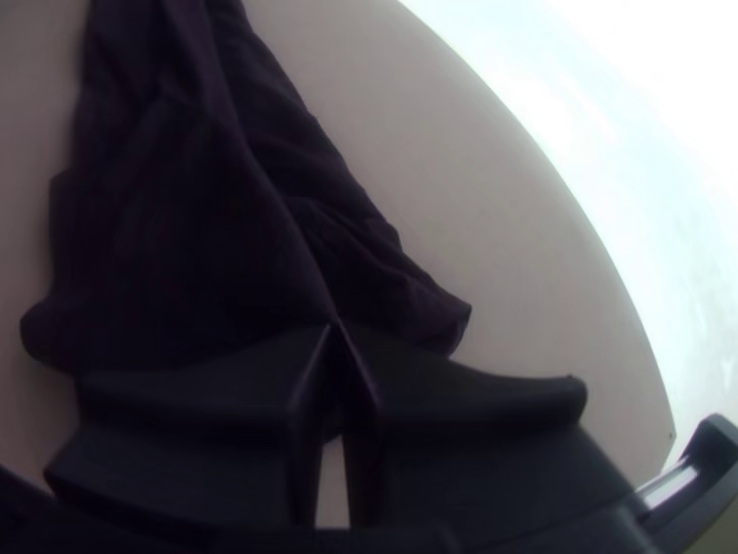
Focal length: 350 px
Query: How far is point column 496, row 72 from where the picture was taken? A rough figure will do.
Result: 424 mm.
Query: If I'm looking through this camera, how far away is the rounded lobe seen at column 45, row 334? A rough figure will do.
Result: 125 mm.
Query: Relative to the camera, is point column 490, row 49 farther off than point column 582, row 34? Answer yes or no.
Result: Yes.
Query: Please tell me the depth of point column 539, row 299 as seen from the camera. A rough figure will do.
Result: 268 mm.
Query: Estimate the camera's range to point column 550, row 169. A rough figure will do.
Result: 337 mm.
